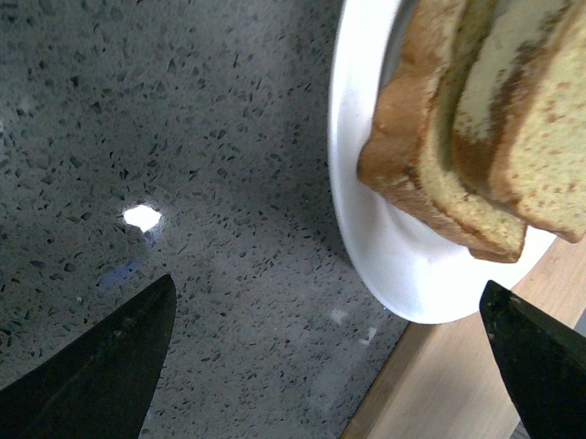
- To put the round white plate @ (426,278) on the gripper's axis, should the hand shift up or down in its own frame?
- down
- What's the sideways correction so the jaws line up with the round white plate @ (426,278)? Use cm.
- right: 4.8 centimeters
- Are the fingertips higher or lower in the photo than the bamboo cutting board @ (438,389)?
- higher
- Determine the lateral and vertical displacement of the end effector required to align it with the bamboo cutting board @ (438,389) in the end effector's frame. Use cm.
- right: 7.9 centimeters / down: 13.2 centimeters
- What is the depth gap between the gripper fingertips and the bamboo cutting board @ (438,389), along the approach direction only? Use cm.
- 6.4 centimeters
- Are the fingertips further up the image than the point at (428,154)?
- no
